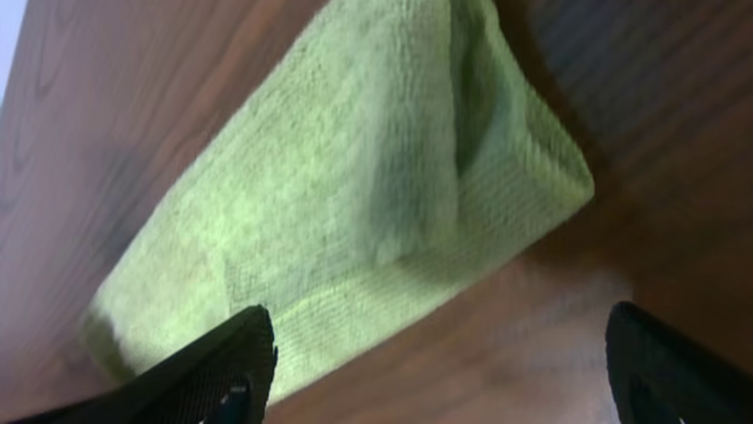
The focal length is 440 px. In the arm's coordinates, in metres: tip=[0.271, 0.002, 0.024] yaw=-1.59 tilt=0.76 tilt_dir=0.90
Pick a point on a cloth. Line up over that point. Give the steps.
Cloth: pixel (389, 169)
Where the gripper would land: (508, 302)
Error right in the picture ≈ -0.024 m
Error up in the picture ≈ 0.037 m
Picture right, in the arm's axes = (cos(yaw), sin(yaw)) = (cos(-1.59), sin(-1.59)) = (-0.019, -1.000)
Picture up, in the arm's axes = (-sin(yaw), cos(yaw)) = (1.000, -0.019)
Move = error right * picture right + error up * picture up = -0.024 * (-0.019, -1.000) + 0.037 * (1.000, -0.019) = (0.037, 0.023) m
Target = tip + move = (0.271, 0.002) + (0.037, 0.023) = (0.308, 0.025) m
Length of the move = sqrt(0.037^2 + 0.023^2) = 0.044 m
Lined up already (within 0.02 m)? 0.044 >= 0.02, so no
